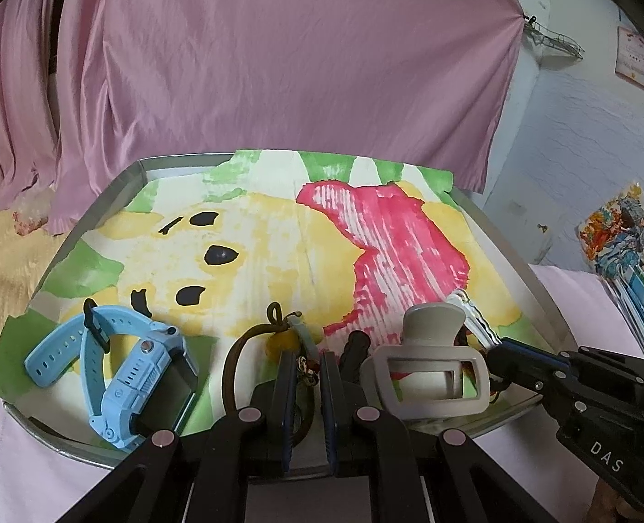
1. What is the distance between the camera and the spot at (288, 202)?
1. 7.7 cm
2. 13.7 cm
3. 24.2 cm
3
2. For this image, determine the depth of the small charm at pixel (307, 368).
1. 58.0 cm
2. 12.3 cm
3. 5.7 cm
4. 26.7 cm
2
3. depth check: the spot at (492, 202) vs the spot at (421, 328), which is farther
1. the spot at (421, 328)
2. the spot at (492, 202)
2
